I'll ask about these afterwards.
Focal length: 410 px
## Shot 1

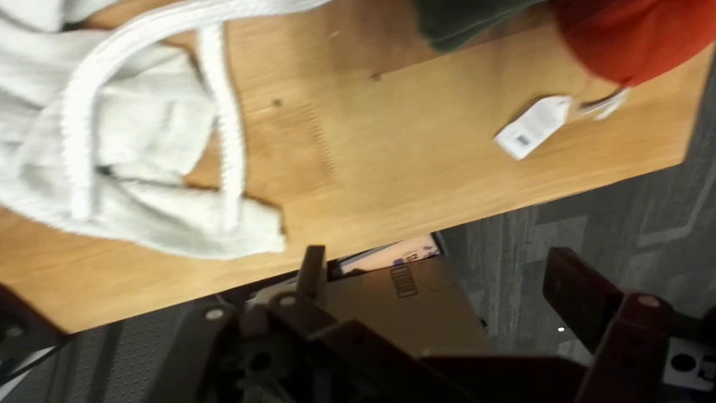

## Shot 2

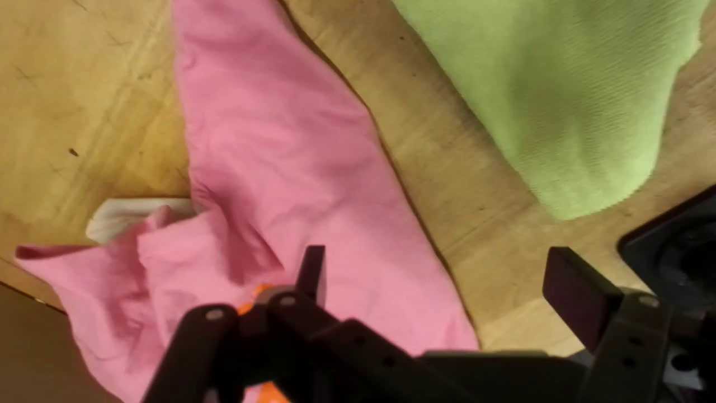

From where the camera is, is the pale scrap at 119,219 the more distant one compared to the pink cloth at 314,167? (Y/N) Y
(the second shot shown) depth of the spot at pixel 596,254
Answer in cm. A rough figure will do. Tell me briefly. About 29 cm from the camera.
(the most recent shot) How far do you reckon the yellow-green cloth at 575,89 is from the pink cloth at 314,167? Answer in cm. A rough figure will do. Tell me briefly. Around 15 cm.
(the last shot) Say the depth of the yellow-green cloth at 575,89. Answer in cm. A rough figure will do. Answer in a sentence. The depth is 20 cm.
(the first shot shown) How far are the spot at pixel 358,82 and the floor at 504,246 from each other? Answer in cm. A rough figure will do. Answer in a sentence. That's roughly 132 cm.
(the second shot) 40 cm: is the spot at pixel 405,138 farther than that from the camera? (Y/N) N
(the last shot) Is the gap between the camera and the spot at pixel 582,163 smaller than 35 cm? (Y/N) Y
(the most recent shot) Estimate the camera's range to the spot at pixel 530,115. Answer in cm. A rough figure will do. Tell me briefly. 22 cm, roughly.
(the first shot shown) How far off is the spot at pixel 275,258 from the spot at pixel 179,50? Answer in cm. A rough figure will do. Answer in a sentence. My estimate is 18 cm.
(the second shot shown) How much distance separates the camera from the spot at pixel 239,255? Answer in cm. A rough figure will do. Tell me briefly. Roughly 27 cm from the viewpoint.
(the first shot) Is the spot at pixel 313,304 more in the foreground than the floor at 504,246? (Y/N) Y
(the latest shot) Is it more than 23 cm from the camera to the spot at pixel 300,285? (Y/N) N
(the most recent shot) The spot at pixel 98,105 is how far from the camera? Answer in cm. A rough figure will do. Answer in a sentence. The camera is 25 cm from the spot at pixel 98,105.
